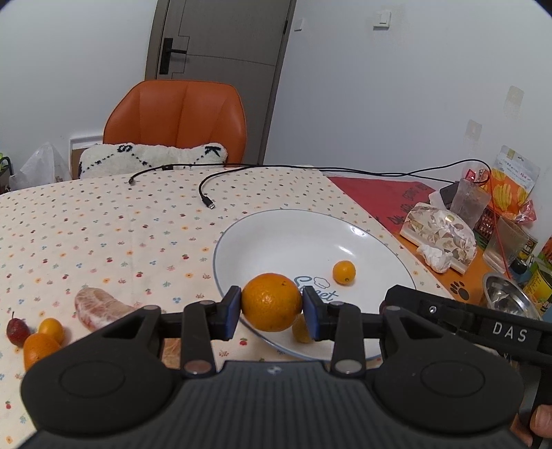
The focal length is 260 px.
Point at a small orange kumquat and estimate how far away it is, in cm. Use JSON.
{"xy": [344, 272], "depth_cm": 26.2}
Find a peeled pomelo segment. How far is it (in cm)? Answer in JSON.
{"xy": [98, 308], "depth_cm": 16.7}
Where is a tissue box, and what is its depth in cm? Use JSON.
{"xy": [440, 231], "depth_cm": 35.3}
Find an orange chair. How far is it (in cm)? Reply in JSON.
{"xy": [176, 121], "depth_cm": 74.6}
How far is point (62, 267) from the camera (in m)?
0.207
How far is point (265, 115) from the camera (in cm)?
167.1
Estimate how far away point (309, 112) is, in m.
1.320
